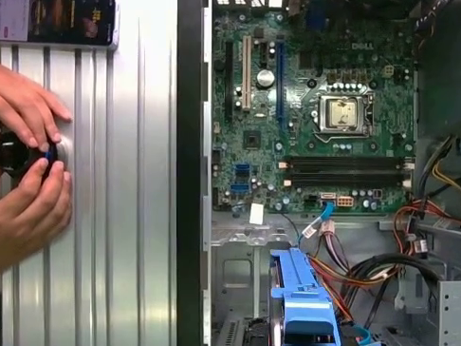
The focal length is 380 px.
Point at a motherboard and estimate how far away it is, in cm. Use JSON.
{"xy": [313, 99], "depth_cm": 46.0}
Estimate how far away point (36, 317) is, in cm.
47.4
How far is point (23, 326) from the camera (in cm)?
47.3
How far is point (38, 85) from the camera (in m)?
0.462
